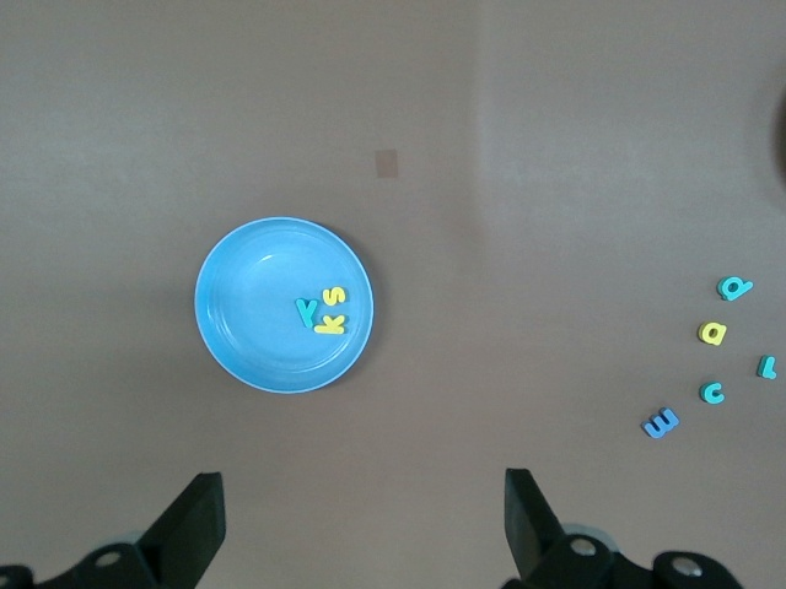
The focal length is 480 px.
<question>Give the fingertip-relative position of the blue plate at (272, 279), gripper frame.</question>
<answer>Left by 0.133 metres / up by 0.052 metres / forward by 0.384 metres.</answer>
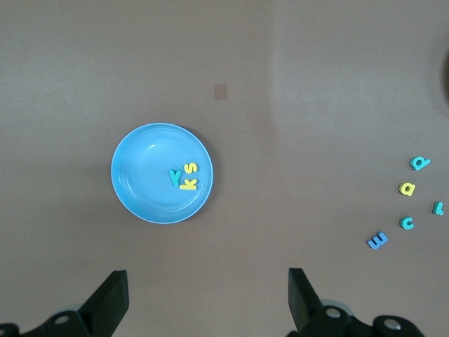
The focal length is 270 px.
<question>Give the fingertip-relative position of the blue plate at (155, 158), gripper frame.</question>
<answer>Left by 0.132 metres / up by 0.055 metres / forward by 0.383 metres.</answer>
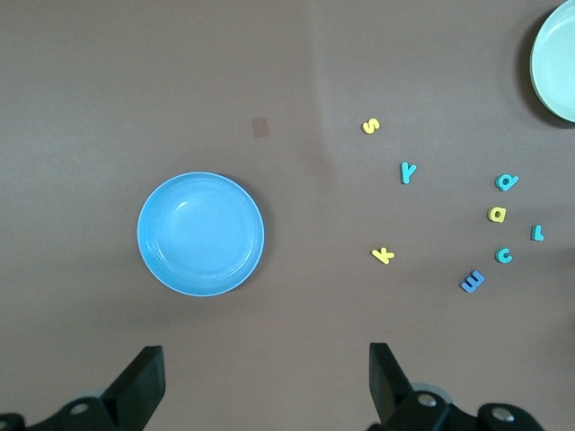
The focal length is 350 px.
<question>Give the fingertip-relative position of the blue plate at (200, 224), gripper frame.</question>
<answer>Left by 0.136 metres / up by 0.019 metres / forward by 0.404 metres.</answer>
